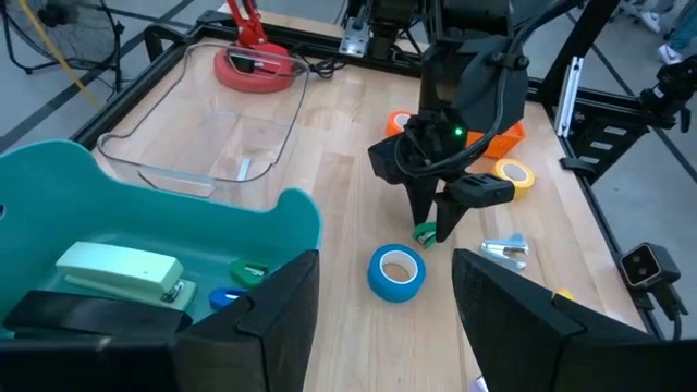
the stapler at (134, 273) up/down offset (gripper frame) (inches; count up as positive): -4.3
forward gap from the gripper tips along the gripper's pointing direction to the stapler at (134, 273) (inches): 6.5
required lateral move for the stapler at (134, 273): left
